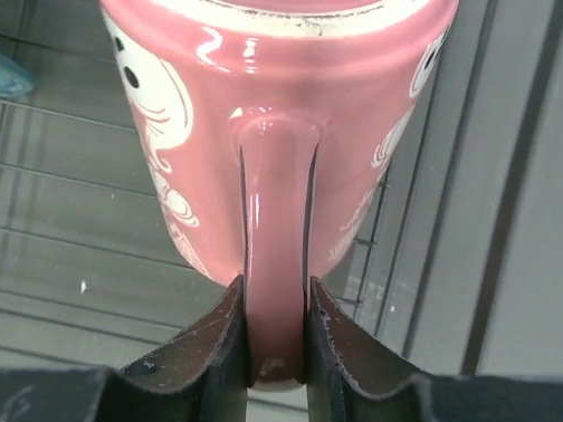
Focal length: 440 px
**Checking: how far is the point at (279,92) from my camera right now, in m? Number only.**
0.106

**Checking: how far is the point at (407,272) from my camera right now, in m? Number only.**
0.240

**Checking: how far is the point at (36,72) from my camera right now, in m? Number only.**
0.233

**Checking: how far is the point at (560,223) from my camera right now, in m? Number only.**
0.241

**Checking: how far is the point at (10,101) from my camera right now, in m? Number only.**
0.232

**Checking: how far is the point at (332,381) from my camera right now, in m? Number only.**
0.068

